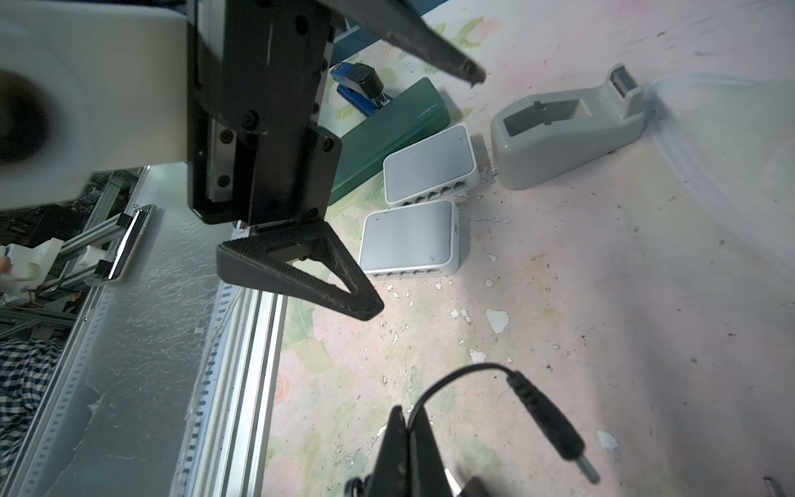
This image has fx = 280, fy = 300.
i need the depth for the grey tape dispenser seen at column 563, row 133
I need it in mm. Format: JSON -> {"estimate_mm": 231}
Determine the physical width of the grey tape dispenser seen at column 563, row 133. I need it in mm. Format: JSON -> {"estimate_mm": 66}
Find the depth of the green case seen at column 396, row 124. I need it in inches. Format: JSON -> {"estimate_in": 13.7}
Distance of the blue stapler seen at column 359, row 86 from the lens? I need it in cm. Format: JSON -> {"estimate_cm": 36.5}
